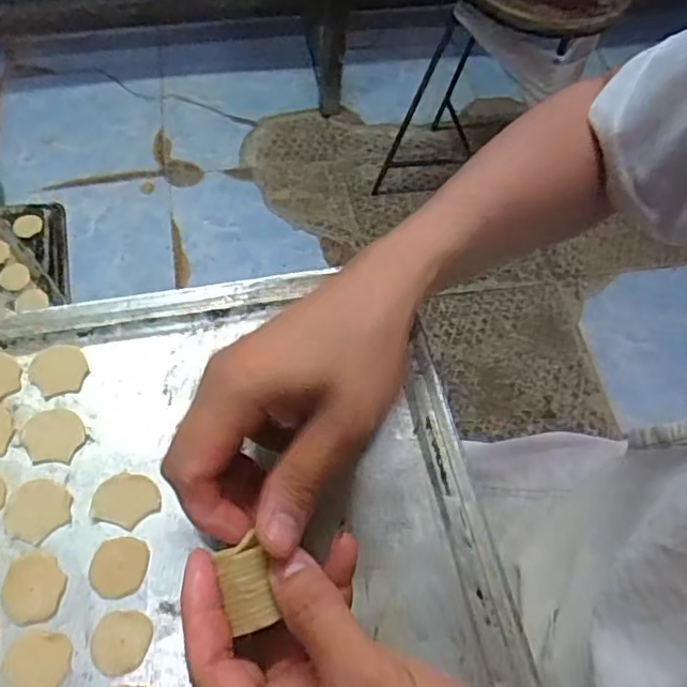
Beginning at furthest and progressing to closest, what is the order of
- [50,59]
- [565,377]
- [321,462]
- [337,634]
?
[50,59] → [565,377] → [321,462] → [337,634]

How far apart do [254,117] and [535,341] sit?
872 millimetres

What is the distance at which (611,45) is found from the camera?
71.02 inches

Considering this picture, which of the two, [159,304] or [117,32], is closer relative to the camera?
[159,304]

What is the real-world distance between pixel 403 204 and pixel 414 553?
1.253 metres

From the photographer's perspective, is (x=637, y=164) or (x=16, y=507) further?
(x=637, y=164)

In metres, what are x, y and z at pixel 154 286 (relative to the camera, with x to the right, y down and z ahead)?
(-0.424, -0.129, 1.398)

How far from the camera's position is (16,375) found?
0.363 m

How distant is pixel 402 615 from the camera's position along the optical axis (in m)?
0.332

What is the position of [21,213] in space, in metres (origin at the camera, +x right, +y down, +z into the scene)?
(-0.348, -0.141, 0.664)

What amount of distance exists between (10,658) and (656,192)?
1.380 ft

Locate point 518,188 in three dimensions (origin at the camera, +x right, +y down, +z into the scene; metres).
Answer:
(0.094, -0.084, 0.351)

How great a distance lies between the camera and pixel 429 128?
1.617m

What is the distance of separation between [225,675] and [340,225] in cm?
127.0

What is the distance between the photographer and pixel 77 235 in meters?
1.365

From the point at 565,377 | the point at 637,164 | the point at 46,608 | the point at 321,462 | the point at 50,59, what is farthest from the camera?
the point at 50,59

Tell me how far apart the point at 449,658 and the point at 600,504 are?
0.605 ft

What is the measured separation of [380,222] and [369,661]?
1.310 metres

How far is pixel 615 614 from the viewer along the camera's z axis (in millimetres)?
356

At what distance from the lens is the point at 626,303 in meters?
1.411

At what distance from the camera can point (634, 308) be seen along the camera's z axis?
4.609 feet

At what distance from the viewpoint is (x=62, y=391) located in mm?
363

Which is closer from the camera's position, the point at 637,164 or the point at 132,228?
the point at 637,164
